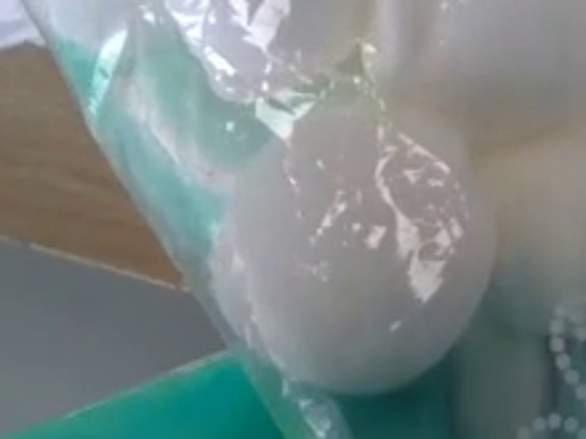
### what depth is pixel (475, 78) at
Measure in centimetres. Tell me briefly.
Pixel (475, 78) sits about 6.3 cm away.

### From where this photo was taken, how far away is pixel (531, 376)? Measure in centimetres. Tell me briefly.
Roughly 6.5 cm from the viewpoint.

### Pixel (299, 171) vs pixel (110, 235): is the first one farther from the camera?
No

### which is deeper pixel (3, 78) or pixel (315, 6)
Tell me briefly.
Farther: pixel (3, 78)

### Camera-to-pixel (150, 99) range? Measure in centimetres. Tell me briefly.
Roughly 7.5 cm from the viewpoint.

